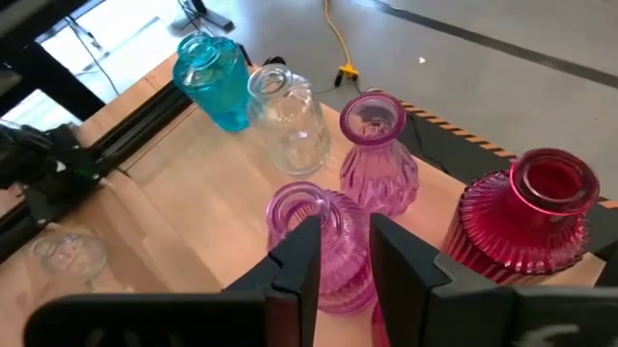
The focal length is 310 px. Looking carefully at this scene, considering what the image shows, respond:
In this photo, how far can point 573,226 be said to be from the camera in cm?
13.3

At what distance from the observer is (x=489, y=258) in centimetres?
15.0

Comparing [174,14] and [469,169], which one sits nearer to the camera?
[469,169]

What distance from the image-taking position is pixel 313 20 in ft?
6.79

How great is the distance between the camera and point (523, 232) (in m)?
0.14

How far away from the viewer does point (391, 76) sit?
166.2 centimetres

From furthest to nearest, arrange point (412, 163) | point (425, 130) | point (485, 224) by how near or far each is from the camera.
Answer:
1. point (425, 130)
2. point (412, 163)
3. point (485, 224)

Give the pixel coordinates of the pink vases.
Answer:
[323,226]

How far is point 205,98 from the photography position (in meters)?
0.30

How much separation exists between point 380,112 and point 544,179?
8.7cm

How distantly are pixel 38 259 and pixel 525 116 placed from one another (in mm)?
1679

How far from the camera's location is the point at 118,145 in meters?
0.59

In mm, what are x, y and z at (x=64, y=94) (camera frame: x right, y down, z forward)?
(-653, -207, 809)

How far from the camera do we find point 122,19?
252.5 cm

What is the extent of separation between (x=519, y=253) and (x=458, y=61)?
5.655 feet

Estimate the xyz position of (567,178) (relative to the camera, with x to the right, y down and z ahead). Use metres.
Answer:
(0.103, 0.002, 0.126)

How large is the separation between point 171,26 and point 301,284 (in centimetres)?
272.1

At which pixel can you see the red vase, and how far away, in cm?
[536, 206], 12.2 cm

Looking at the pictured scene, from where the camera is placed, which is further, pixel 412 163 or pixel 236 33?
pixel 236 33
